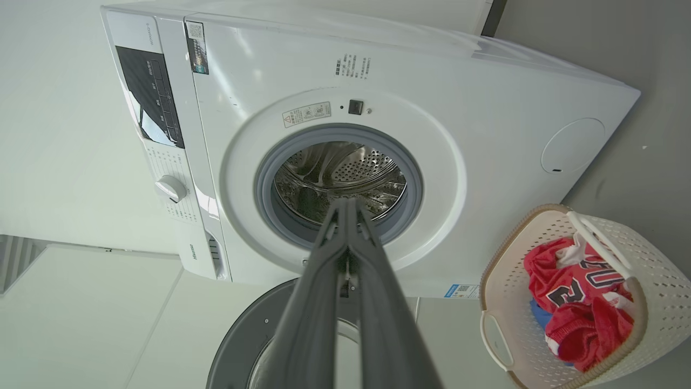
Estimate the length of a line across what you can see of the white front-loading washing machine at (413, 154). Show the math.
Real span ~ 80.8 cm
Edge pixels: (139, 136), (586, 166)
Span in the image = sqrt((586 - 139)**2 + (166 - 136)**2) = 448 px
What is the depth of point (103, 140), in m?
1.063
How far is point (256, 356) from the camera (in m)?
0.554
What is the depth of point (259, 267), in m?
0.651
